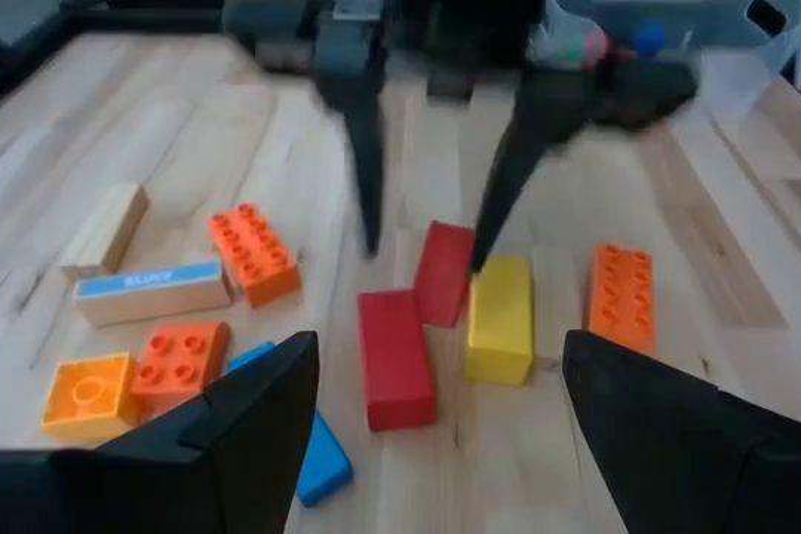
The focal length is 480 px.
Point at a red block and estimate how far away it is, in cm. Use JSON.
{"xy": [398, 380], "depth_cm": 21.1}
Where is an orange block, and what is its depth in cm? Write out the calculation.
Location: (622, 297)
Edges: (589, 299), (651, 299)
Span in the image = 651 - 589 = 62 px
Real span ≈ 3.3 cm
Depth = focal length × real span / span in the image = 480 × 3.3 / 62 = 25.5 cm
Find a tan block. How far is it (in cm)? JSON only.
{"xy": [106, 230], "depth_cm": 29.2}
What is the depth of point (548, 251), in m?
0.296
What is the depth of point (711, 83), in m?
0.388
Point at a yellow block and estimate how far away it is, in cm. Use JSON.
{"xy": [500, 318], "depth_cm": 23.0}
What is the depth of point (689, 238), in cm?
30.9
